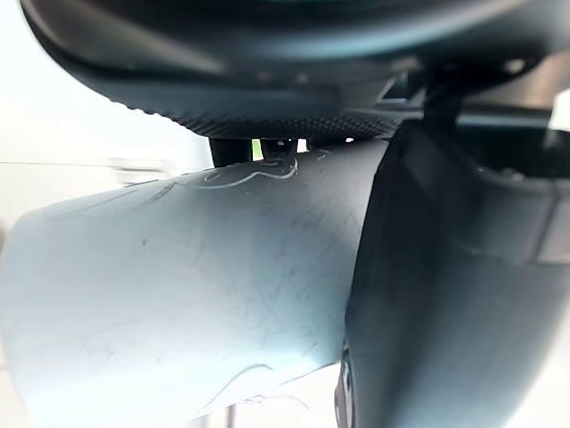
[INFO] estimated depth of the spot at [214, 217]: 8.0 centimetres
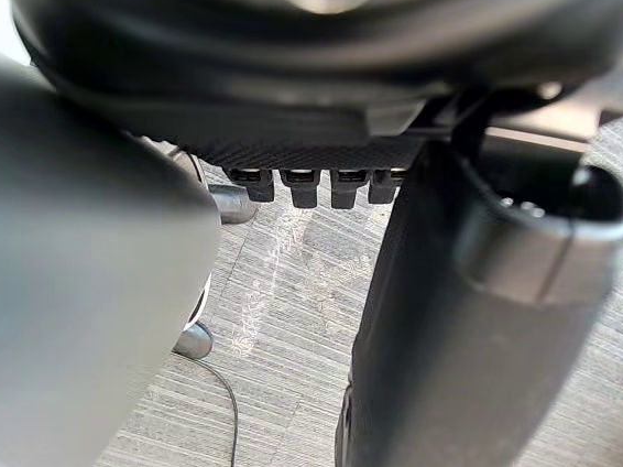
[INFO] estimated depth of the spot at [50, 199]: 6.4 centimetres
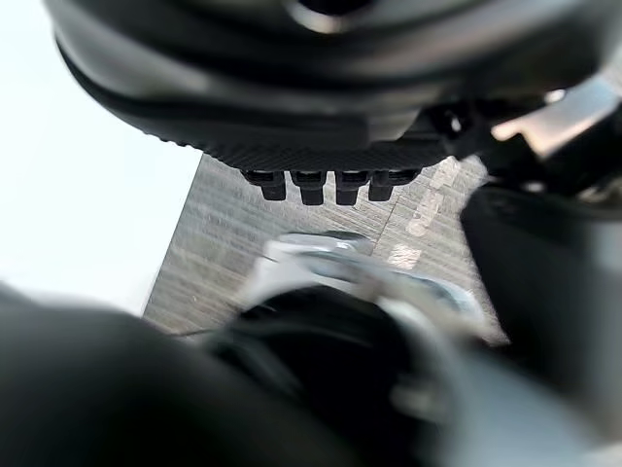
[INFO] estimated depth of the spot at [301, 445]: 5.3 centimetres
